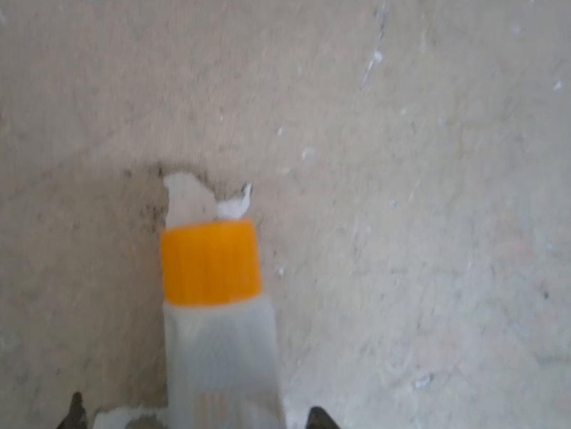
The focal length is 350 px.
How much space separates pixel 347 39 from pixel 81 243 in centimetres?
11.7

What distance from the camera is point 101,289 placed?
3.92 inches

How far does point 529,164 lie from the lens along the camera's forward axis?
0.164 metres

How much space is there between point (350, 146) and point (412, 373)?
0.080 metres

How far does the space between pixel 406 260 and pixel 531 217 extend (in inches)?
2.21

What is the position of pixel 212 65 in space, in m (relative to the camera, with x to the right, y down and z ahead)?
(-0.026, -0.048, 0.120)

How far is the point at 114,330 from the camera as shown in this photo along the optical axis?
100 mm

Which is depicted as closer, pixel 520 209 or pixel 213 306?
pixel 213 306

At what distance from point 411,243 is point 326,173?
4.0cm

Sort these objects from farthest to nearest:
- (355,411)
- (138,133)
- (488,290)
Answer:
(488,290) > (355,411) > (138,133)

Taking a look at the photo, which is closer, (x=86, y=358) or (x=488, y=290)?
(x=86, y=358)

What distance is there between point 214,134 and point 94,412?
0.093 meters

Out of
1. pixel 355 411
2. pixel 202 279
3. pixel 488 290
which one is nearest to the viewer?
pixel 202 279

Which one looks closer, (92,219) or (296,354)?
(92,219)

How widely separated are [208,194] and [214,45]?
1.92 inches

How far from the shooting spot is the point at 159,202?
109mm

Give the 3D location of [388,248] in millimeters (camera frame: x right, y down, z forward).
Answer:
(35, 12, 138)

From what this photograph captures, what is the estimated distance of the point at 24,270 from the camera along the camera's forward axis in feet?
0.300

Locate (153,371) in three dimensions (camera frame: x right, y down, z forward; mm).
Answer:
(-42, 48, 104)

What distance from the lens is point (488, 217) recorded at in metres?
0.155

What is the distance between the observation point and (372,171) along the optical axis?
13.9 centimetres

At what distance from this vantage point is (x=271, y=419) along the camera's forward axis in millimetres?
91

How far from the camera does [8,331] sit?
8.8cm
